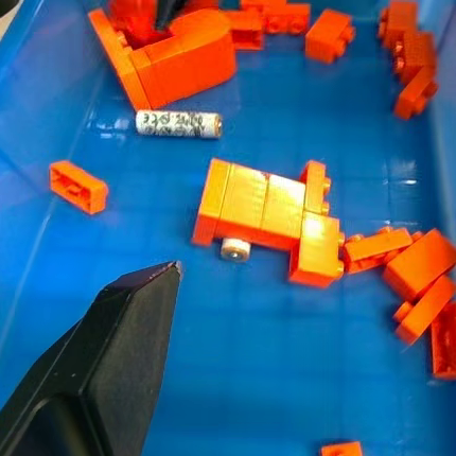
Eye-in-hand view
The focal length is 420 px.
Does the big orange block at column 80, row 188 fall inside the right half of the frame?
No.
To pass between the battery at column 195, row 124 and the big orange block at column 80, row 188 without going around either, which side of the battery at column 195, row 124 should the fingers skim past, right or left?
Left.
